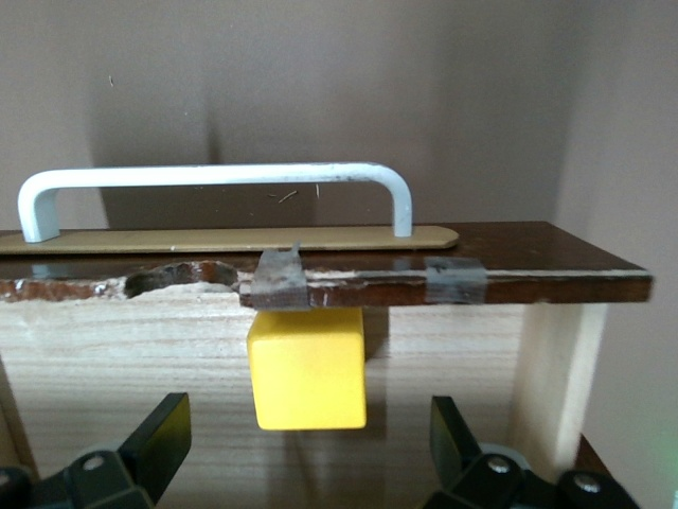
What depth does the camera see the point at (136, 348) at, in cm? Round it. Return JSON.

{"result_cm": 23}

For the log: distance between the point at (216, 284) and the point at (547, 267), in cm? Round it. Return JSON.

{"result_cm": 12}

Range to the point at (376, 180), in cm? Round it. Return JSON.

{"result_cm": 16}

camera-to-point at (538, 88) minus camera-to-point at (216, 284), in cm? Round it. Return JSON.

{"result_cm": 14}

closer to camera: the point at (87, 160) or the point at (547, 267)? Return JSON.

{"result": "point at (547, 267)"}

